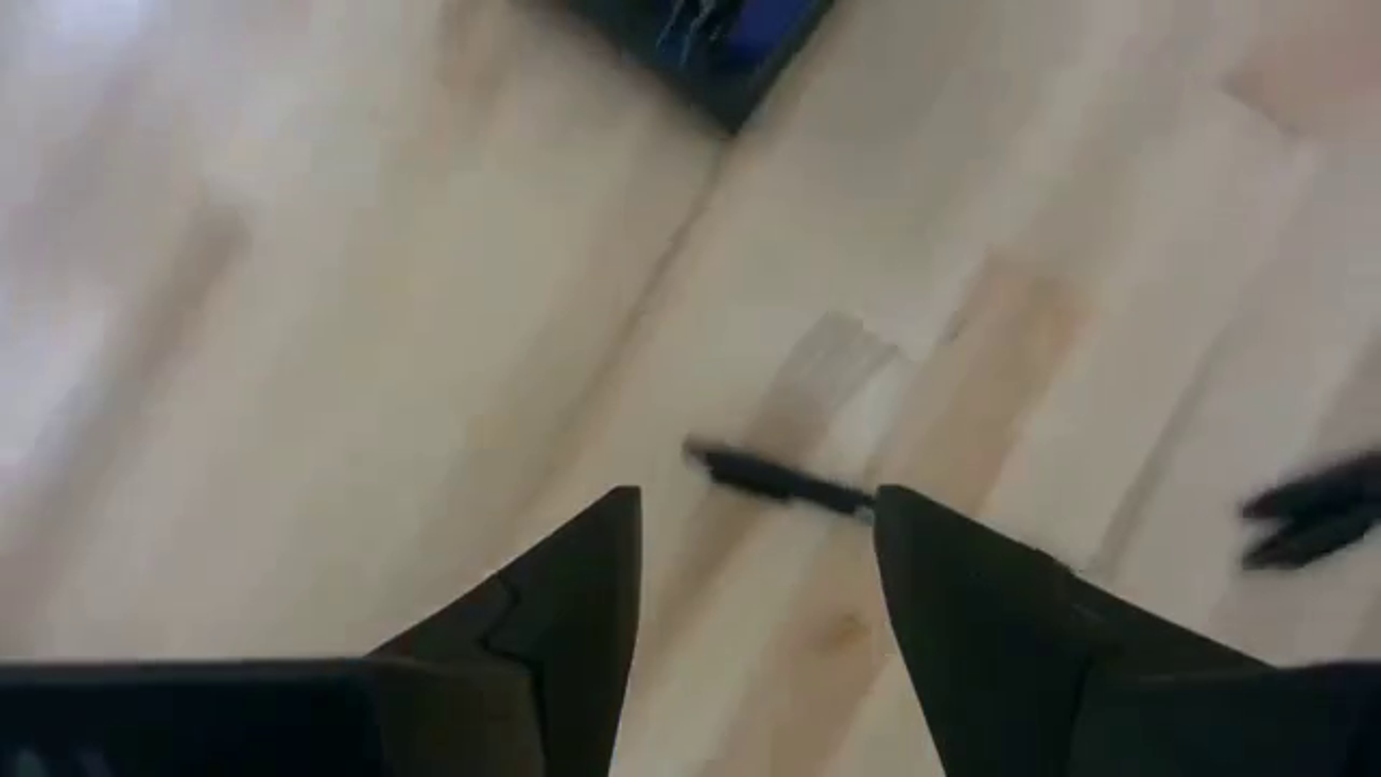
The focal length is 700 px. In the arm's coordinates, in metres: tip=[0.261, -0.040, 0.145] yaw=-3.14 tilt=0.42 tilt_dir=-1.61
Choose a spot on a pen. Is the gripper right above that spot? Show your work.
Pen: at (782, 480)
Spot straight below the gripper: (717, 475)
Offset right in the picture ≈ 0.025 m
Offset up in the picture ≈ -0.002 m
Picture right, in the arm's axes = (cos(yaw), sin(yaw)) = (cos(-3.14), sin(-3.14)) = (-1.000, -0.002)
Picture up, in the arm's axes = (-sin(yaw), cos(yaw)) = (0.002, -1.000)
Move = offset right × picture right + offset up × picture up = 0.025 × (-1.000, -0.002) + (-0.002) × (0.002, -1.000) = (-0.025, 0.002) m
New position = tip + move = (0.261, -0.040) + (-0.025, 0.002) = (0.236, -0.038) m
Distance to move = √((-0.025)² + 0.002²) = 0.025 m
Lined up (within 0.02 m)? 0.025 ≥ 0.02, so no
